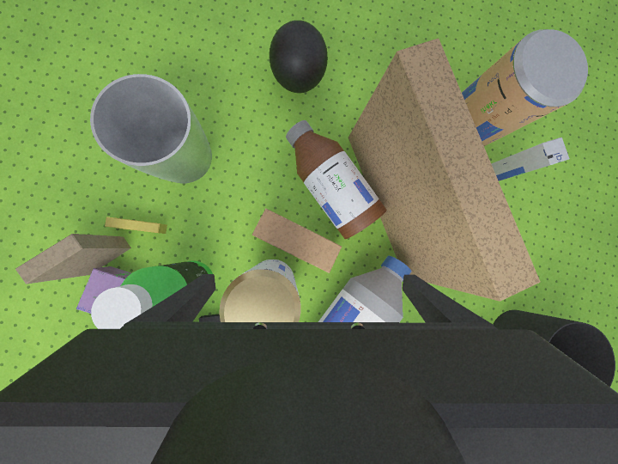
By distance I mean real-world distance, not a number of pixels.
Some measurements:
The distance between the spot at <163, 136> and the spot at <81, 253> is 15.2 centimetres.
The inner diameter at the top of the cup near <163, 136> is 7.6 centimetres.
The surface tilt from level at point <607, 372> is 86 deg.
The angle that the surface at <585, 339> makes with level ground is 86 deg.
